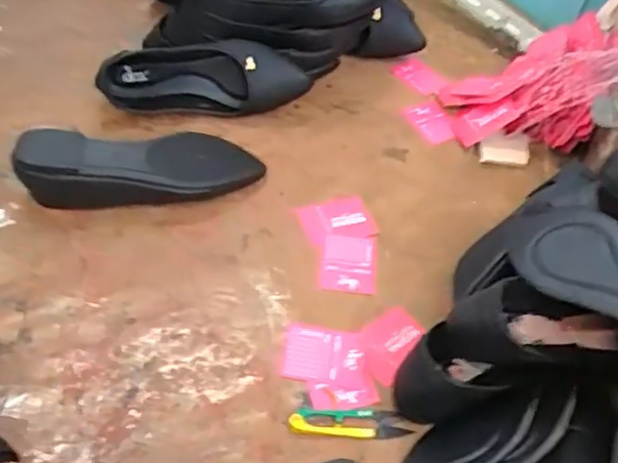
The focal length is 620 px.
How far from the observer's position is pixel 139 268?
1.993 ft

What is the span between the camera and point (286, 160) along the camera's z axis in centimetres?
73.7

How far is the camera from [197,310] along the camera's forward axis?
58.1 centimetres

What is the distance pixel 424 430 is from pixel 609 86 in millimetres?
465

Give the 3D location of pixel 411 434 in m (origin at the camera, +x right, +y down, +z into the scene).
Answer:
(0.086, 0.171, 0.519)

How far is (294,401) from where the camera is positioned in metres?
0.531

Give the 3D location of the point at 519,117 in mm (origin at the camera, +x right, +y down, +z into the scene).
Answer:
(260, -141, 763)

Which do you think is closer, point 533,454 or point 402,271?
point 533,454

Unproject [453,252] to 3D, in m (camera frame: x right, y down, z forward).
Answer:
(0.150, 0.022, 0.639)

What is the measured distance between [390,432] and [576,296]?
18.7cm

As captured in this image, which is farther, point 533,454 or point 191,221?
point 191,221

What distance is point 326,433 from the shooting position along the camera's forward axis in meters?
0.508

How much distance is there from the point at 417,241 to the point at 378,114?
231 mm

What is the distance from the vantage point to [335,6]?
76.0 cm

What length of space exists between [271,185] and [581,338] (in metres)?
0.360

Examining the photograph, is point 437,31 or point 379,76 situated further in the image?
point 437,31

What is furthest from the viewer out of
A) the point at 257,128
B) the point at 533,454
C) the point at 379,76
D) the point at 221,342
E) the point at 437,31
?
the point at 437,31

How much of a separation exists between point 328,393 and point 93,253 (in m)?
0.269

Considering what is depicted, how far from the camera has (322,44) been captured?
2.590ft

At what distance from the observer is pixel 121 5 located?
0.935 m

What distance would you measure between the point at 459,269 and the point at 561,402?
161 millimetres

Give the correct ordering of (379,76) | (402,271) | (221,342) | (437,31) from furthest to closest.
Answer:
1. (437,31)
2. (379,76)
3. (402,271)
4. (221,342)

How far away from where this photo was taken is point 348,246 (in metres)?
0.650
